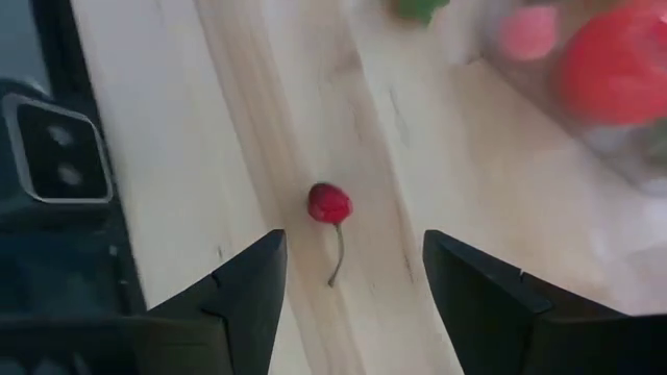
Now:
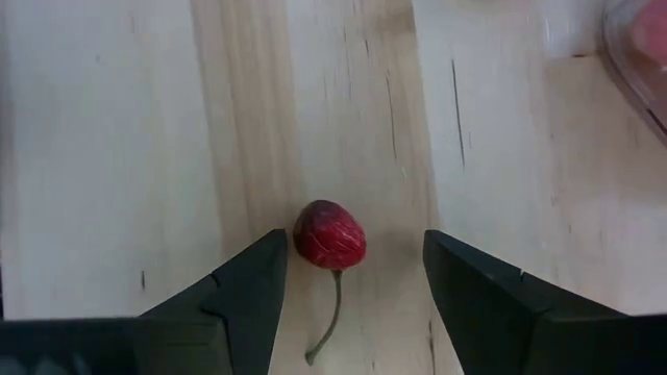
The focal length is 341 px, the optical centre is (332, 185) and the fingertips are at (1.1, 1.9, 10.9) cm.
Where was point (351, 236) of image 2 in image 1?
[341, 200]
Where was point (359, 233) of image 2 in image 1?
[346, 197]
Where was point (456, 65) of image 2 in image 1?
[393, 84]
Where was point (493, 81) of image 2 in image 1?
[418, 88]
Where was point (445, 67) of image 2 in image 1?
[385, 87]
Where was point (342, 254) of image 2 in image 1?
[337, 211]
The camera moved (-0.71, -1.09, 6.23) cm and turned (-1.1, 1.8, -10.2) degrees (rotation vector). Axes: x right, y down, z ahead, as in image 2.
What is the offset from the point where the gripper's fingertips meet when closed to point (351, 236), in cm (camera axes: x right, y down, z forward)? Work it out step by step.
In image 1: (341, 200)
Lens distortion: small
Corrected for the turn = (341, 200) rotated by (1.1, -1.8, 10.2) degrees = (328, 194)
Disparity in y = 194 − 236 = -42 px
Pixels from centre = 194 − 185 = 9 px
Depth = (focal length × move down − pixels from centre × move ahead) / disparity = (341 × (-1.09) − 9 × 6.23) / (-42) = (-371.69 − 56.07) / (-42) = -427.76 / (-42) = 10.2 cm
Right of the camera = (x − centre x) × depth / focal length = (351 − 332) × 10.2 / 341 = 0.6 cm
Down from the camera = (y − centre y) × depth / focal length = (236 − 185) × 10.2 / 341 = 1.5 cm
Offset = (right, down, depth) − fingertips = (0.6, 1.5, 10.2) − (1.1, 1.9, 10.9) = (-0.5, -0.4, -0.7) cm
Between the fingers? yes
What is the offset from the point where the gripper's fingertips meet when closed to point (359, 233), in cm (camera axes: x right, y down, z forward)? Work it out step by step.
In image 1: (346, 197)
Lens distortion: small
Corrected for the turn = (346, 197) rotated by (1.1, -1.8, 10.2) degrees = (334, 192)
Disparity in y = 192 − 233 = -41 px
Pixels from centre = 192 − 185 = 7 px
Depth = (focal length × move down − pixels from centre × move ahead) / disparity = (341 × (-1.09) − 7 × 6.23) / (-41) = (-371.69 − 43.61) / (-41) = -415.3 / (-41) = 10.1 cm
Right of the camera = (x − centre x) × depth / focal length = (359 − 332) × 10.1 / 341 = 0.8 cm
Down from the camera = (y − centre y) × depth / focal length = (233 − 185) × 10.1 / 341 = 1.4 cm
Offset = (right, down, depth) − fingertips = (0.8, 1.4, 10.1) − (1.1, 1.9, 10.9) = (-0.3, -0.5, -0.8) cm
Between the fingers? yes
